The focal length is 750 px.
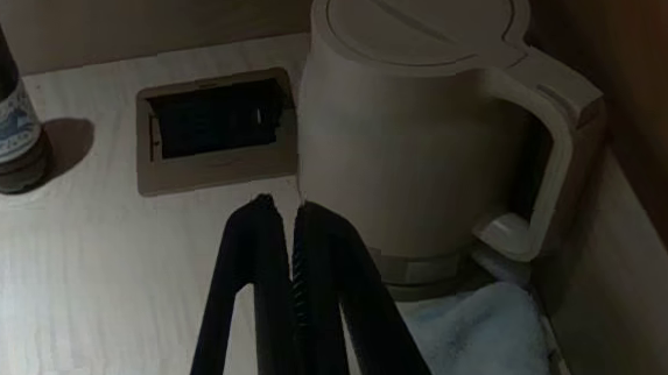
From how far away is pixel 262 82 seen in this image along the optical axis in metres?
0.640

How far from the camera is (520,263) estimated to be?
0.480 metres

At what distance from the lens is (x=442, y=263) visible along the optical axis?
1.617ft

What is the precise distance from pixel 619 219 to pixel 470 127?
0.288 feet

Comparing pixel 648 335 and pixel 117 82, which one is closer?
pixel 648 335

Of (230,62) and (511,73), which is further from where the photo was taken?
(230,62)

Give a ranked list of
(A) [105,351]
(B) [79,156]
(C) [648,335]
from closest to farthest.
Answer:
1. (C) [648,335]
2. (A) [105,351]
3. (B) [79,156]

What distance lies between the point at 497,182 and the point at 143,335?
254 millimetres

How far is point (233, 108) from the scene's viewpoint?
0.637 m

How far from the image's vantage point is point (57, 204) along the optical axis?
1.933 feet

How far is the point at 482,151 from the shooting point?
0.433 metres

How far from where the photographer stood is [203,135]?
0.626 m

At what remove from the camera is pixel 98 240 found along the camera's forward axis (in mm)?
564

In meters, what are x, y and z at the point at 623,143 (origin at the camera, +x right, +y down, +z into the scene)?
(0.142, -0.021, 0.400)

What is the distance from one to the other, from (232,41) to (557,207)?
393 mm

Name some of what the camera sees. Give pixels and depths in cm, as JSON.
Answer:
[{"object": "cloth", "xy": [489, 367], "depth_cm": 40.7}]

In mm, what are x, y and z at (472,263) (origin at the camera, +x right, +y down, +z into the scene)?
(90, 51, 512)

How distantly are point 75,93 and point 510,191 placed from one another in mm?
409
